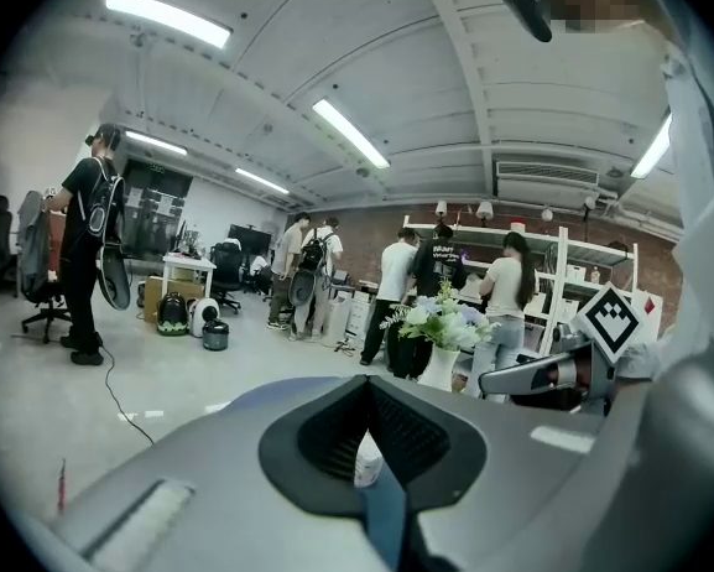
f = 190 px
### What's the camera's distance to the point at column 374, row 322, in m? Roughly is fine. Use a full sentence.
The estimated depth of the point at column 374, row 322 from the camera is 2.04 m.

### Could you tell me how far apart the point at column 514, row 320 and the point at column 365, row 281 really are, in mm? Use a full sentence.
Measured point to point, the point at column 514, row 320 and the point at column 365, row 281 are 2389 mm apart.

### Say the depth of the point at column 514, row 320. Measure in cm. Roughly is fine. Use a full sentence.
Seen from the camera, the point at column 514, row 320 lies at a depth of 113 cm.

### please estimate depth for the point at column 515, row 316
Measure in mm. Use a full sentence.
Along the camera's viewing axis, the point at column 515, row 316 is 1123 mm out.

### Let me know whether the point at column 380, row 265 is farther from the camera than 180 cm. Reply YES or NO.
YES

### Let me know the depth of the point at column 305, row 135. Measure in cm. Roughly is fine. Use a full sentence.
In camera coordinates, the point at column 305, row 135 has a depth of 214 cm.

